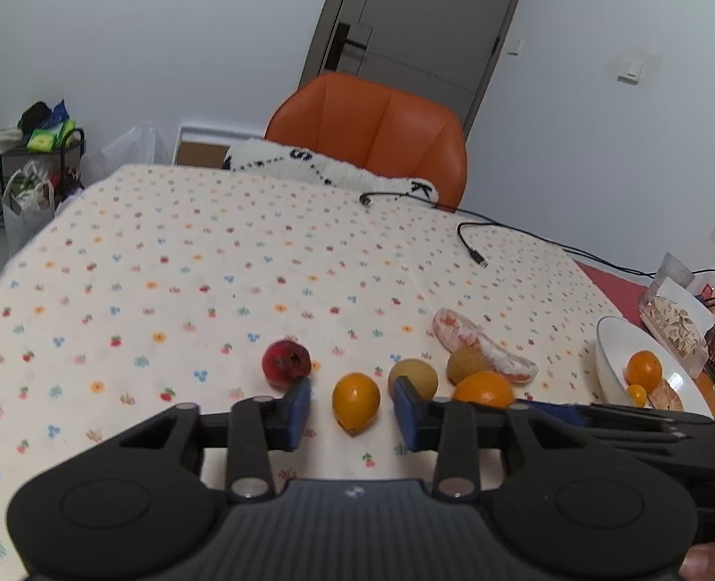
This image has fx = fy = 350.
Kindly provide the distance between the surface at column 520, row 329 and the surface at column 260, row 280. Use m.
Roughly 0.227 meters.
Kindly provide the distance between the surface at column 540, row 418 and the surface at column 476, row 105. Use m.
Roughly 1.860 meters.
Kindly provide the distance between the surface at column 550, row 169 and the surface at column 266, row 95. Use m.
Roughly 1.221 meters.
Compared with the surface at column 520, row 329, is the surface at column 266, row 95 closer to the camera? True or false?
False.
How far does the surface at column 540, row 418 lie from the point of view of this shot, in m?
Roughly 0.086 meters.
